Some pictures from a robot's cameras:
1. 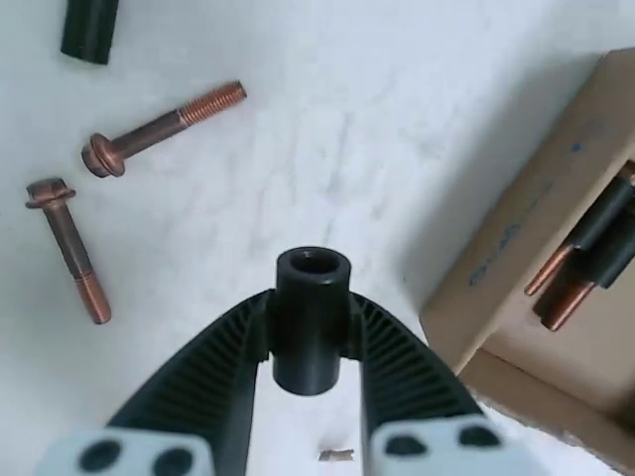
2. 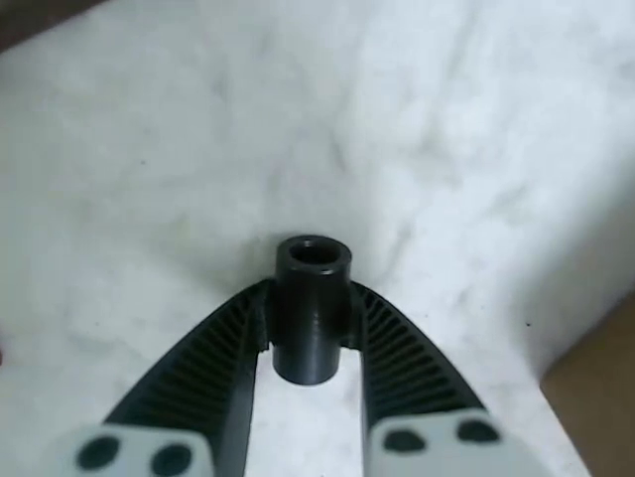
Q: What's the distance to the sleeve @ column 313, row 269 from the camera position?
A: 12 cm
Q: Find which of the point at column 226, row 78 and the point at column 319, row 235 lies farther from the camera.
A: the point at column 319, row 235
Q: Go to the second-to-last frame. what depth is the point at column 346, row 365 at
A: 24 cm
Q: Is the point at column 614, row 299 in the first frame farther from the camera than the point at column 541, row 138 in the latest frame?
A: yes
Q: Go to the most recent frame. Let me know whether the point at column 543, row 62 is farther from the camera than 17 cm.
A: no
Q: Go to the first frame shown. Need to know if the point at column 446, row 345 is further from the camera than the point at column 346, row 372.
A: no
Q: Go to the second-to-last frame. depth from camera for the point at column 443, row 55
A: 19 cm
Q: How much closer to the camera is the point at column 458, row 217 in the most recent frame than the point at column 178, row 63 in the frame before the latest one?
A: 6 cm
